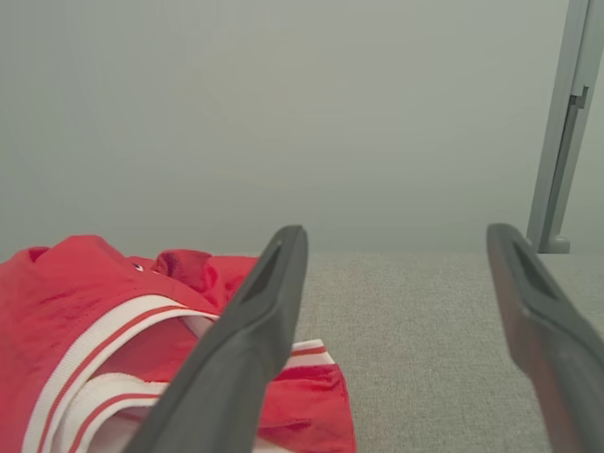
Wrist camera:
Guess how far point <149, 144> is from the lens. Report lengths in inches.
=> About 27.7 inches
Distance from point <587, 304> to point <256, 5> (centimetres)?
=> About 53.5 centimetres
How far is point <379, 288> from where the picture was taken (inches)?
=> About 15.2 inches
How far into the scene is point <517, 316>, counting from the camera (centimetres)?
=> About 7.7 centimetres
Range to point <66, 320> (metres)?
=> About 0.228 metres
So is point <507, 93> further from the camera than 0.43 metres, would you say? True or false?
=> True
